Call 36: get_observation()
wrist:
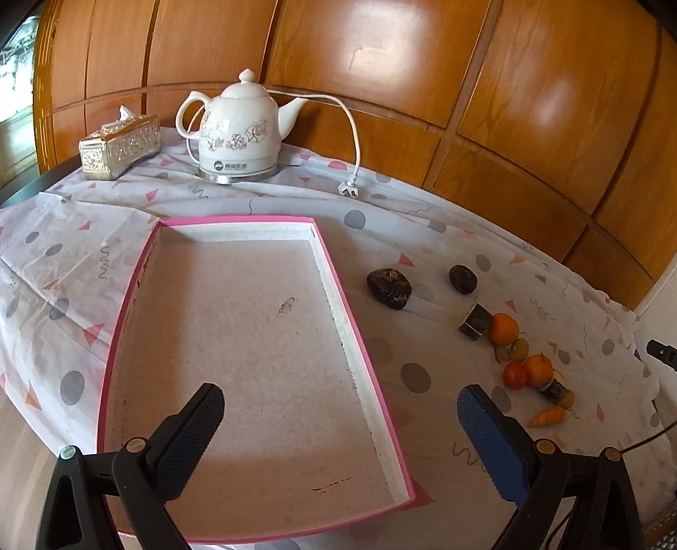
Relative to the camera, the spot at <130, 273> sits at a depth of 0.241m.
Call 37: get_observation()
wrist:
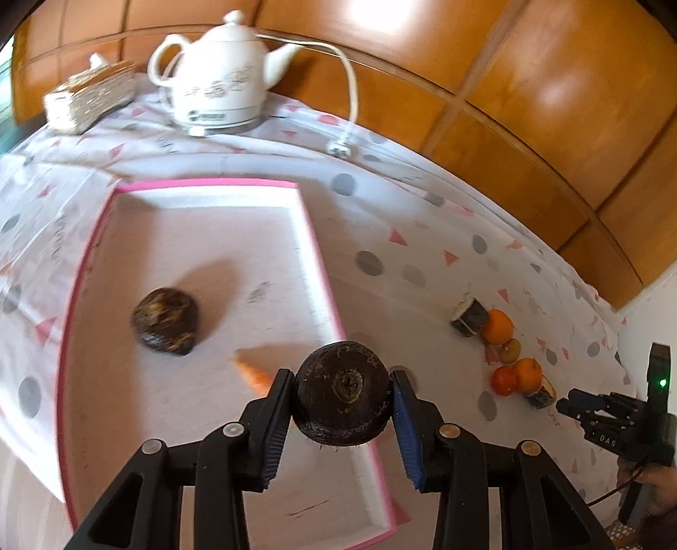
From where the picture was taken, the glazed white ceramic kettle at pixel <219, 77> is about 0.281m away.
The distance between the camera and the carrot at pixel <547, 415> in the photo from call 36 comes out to 0.207m.
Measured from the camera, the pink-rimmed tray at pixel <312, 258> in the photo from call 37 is 0.219m away.
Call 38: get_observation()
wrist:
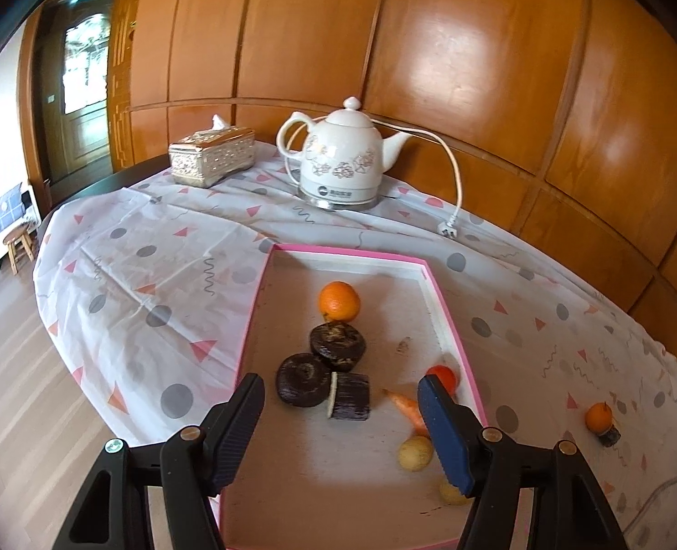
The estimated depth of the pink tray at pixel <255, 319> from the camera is 0.243m.
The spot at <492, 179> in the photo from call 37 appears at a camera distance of 0.453m.
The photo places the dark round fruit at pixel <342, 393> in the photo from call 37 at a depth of 0.100m.
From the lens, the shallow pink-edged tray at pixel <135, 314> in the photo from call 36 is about 0.195m away.
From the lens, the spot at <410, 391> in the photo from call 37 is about 0.097m away.
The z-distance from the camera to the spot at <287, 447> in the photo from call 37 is 0.147m.
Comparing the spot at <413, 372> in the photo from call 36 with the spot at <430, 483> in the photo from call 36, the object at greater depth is the spot at <413, 372> in the photo from call 36.
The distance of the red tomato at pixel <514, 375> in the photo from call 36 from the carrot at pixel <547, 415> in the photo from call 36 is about 0.064m.
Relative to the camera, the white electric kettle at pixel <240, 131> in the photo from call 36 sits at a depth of 0.380m.
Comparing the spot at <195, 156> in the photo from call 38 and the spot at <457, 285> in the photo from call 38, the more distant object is the spot at <195, 156> in the photo from call 38.
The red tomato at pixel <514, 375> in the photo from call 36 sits 0.236m from the camera.
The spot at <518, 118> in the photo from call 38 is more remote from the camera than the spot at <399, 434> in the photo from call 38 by 0.191m.
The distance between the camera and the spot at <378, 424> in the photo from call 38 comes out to 0.194m.
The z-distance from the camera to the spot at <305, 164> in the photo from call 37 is 0.317m.
